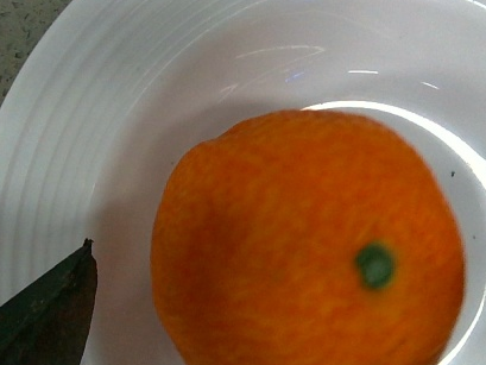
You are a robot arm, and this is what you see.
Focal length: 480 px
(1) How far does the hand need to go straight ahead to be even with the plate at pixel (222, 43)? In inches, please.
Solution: 2.2
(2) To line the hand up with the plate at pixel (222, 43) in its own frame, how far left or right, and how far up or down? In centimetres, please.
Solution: left by 1.7; up by 3.4
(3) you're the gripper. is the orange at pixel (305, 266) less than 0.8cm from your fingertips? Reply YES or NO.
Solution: NO
